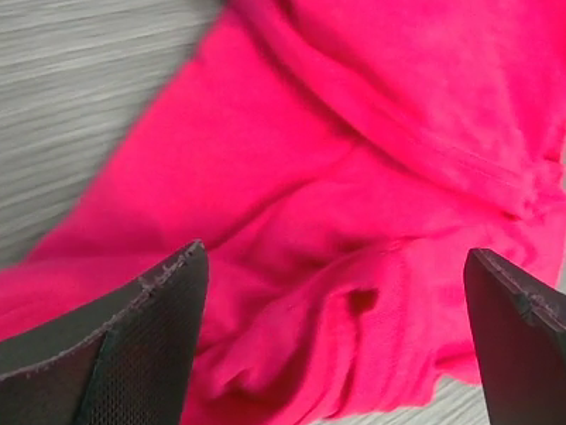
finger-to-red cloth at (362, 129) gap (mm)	87
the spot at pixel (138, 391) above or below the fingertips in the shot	below
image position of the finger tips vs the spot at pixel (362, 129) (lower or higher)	lower
